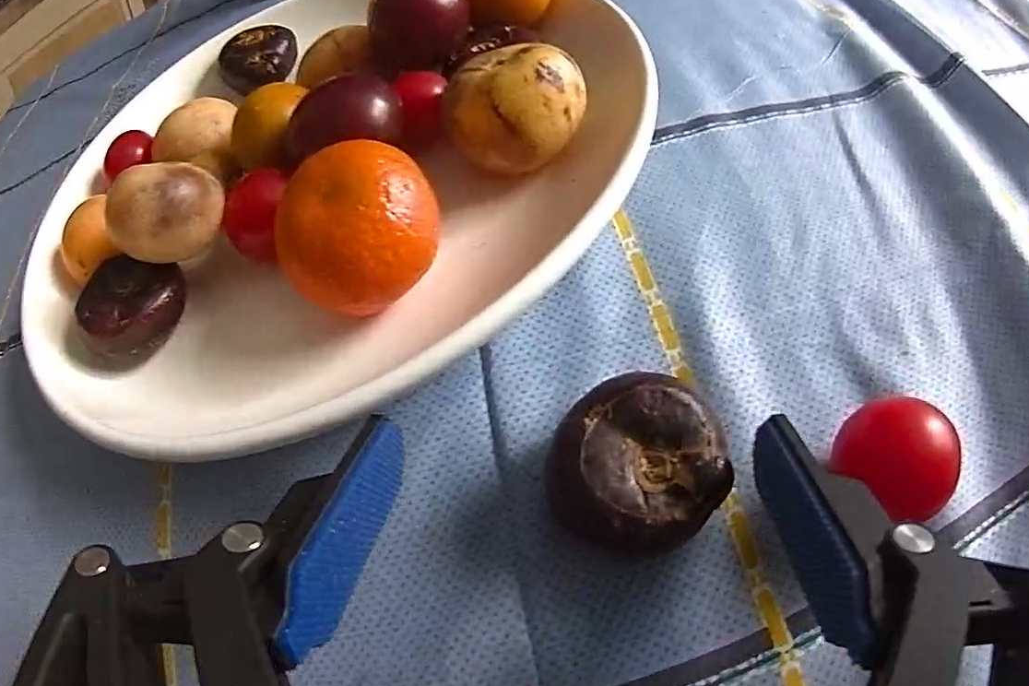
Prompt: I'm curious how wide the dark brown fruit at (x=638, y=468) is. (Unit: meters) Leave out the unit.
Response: 0.040

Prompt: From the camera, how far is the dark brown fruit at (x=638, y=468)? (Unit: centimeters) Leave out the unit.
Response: 11.0

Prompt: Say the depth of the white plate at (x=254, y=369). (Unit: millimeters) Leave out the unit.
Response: 143

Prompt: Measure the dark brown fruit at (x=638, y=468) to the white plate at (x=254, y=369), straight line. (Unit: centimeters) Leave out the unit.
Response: 11.1

